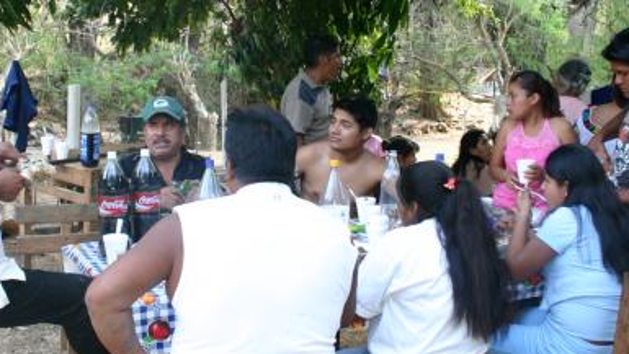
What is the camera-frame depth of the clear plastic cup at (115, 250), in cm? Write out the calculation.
Edges: (109, 233), (109, 265)
True size across the view ≈ 12.1 cm
Size in the image = 265 − 233 = 32 px
Focal length ≈ 820 px
Distance from the camera = focal length × true size / size in the image = 820 × 12.1 / 32 = 310.1 cm
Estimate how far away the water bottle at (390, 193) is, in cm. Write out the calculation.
Edges: (389, 150), (390, 228)
True size across the view ≈ 38.3 cm
Size in the image = √((390 − 389)² + (228 − 150)²) = 78 px
Distance from the camera = focal length × true size / size in the image = 820 × 38.3 / 78 = 402.6 cm
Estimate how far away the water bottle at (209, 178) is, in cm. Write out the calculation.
Edges: (211, 158), (206, 199)
True size across the view ≈ 18.0 cm
Size in the image = √((211 − 206)² + (199 − 158)²) = 41 px
Distance from the camera = focal length × true size / size in the image = 820 × 18.0 / 41 = 360.0 cm
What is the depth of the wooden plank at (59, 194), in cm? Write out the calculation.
Edges: (32, 188), (94, 197)
True size across the view ≈ 42.3 cm
Size in the image = √((94 − 32)² + (197 − 188)²) = 63 px
Distance from the camera = focal length × true size / size in the image = 820 × 42.3 / 63 = 550.6 cm
